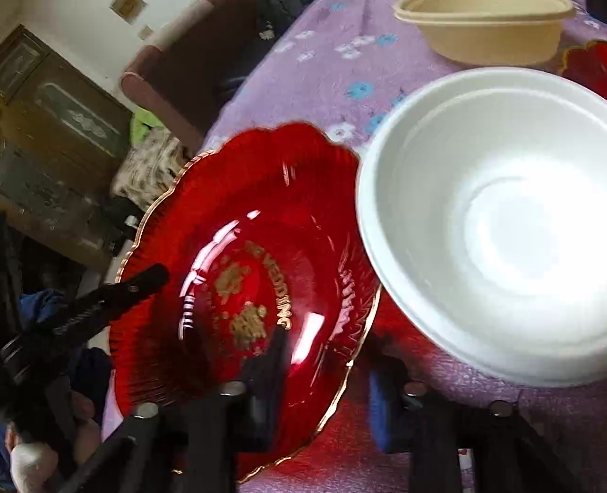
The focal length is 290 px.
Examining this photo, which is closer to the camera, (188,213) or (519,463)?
(519,463)

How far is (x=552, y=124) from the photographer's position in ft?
0.276

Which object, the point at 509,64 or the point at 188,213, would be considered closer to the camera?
the point at 509,64

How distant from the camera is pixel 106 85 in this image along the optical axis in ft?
7.291

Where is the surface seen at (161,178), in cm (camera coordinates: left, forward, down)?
(88.0, 161.0, -42.5)

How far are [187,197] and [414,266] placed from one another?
0.175 meters

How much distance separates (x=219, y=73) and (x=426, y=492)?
148.4cm

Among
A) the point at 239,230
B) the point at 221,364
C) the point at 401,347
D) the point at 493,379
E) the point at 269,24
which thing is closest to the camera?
the point at 493,379

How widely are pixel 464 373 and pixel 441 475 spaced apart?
0.068 meters

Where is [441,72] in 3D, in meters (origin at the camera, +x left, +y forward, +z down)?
(-0.102, 0.173, -0.134)

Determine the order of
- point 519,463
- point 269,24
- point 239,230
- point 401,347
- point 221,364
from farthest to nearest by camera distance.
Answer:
point 269,24, point 239,230, point 221,364, point 401,347, point 519,463

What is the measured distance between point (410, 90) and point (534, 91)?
110 mm

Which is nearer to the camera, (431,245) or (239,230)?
(431,245)

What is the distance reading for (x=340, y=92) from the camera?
0.723ft

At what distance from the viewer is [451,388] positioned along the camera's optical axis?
9.8 cm

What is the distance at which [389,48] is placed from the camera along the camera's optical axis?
21.9 centimetres

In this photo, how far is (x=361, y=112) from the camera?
0.197 meters

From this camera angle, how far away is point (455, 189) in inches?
4.75

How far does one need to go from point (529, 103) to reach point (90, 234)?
10.477 feet

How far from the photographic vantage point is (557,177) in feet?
0.297

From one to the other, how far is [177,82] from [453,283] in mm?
1303

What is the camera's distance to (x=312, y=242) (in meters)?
0.166

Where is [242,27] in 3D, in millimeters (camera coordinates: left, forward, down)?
(339, 1186, -1158)
